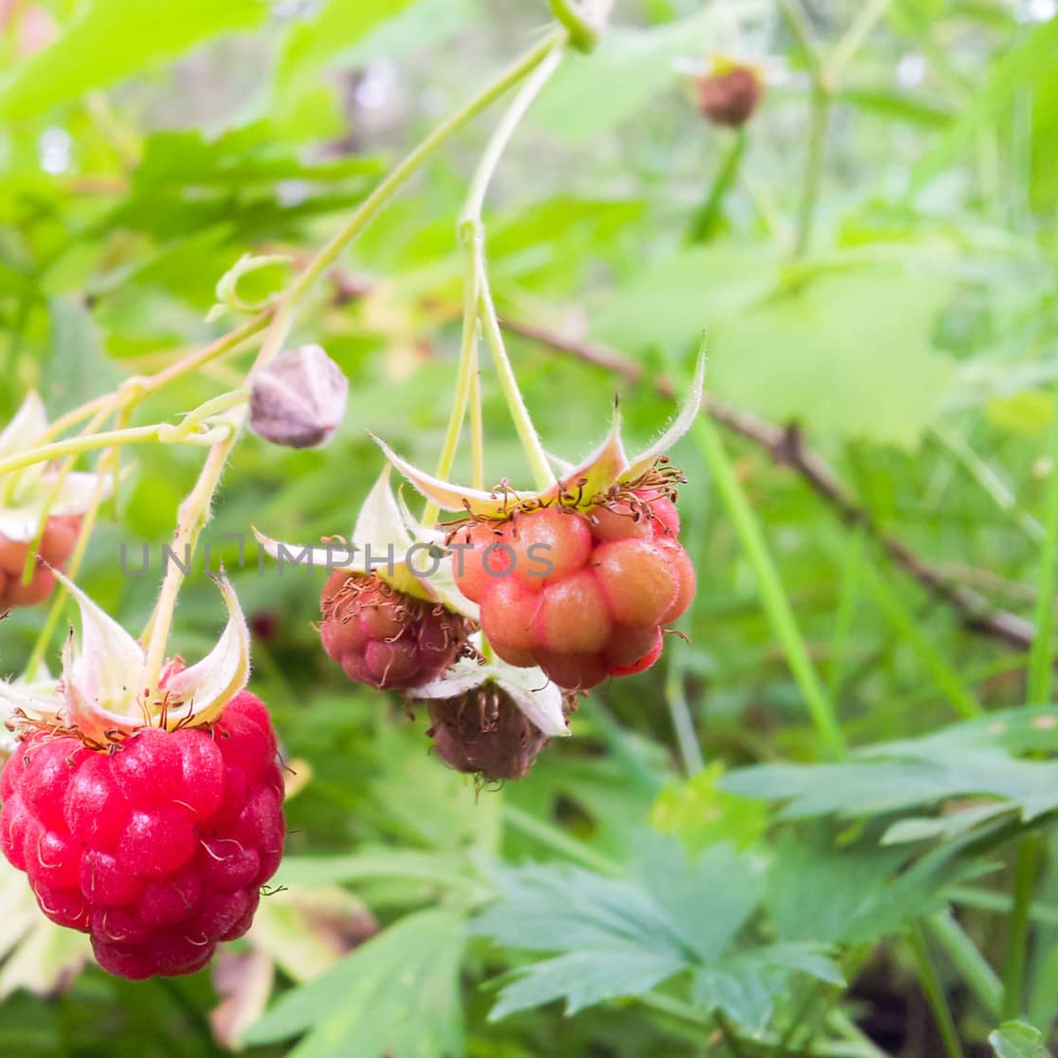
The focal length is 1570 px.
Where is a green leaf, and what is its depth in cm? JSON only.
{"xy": [365, 1033], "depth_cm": 12.5}
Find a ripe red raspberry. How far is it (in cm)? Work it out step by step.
Pixel: (150, 836)
Edge pixels: (11, 860), (282, 815)
Span in pixels = √((282 - 11)² + (860 - 815)²) = 275 px
Physical span ≈ 1.6 cm
Distance = focal length × physical span / span in pixels = 1570 × 1.6 / 275 = 9.1 cm
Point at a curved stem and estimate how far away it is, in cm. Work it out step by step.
Pixel: (285, 321)
Edge pixels: (145, 668), (556, 31)
Span in pixels = √((556 - 145)² + (668 - 31)²) = 758 px
Physical span ≈ 4.6 cm
Distance = focal length × physical span / span in pixels = 1570 × 4.6 / 758 = 9.5 cm
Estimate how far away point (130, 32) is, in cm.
15.1
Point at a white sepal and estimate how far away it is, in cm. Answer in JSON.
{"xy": [102, 672], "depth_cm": 9.1}
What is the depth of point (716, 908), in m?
0.112
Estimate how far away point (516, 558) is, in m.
0.087
